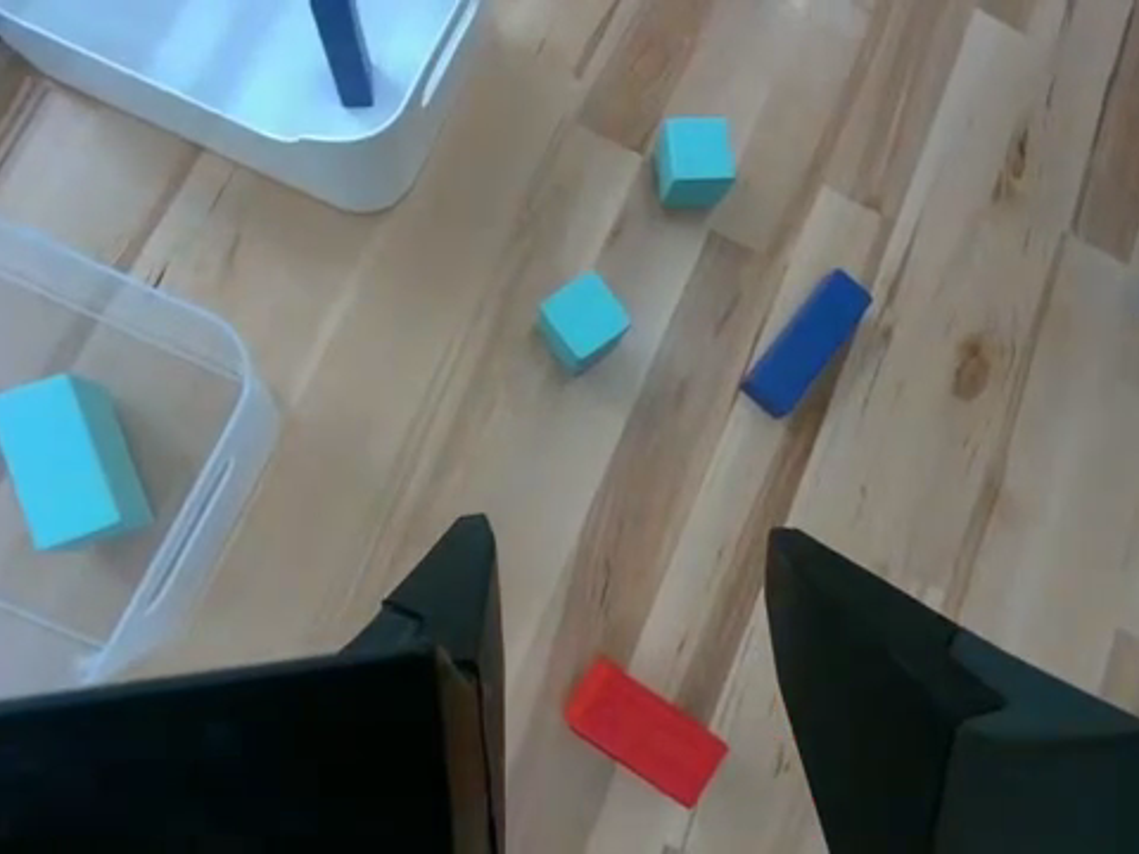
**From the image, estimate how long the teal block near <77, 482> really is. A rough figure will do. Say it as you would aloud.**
Six centimetres

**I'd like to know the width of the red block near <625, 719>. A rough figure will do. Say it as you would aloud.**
Three centimetres

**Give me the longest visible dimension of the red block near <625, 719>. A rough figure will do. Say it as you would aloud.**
Six centimetres

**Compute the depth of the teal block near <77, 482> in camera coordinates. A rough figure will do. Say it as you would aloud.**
Twenty-eight centimetres

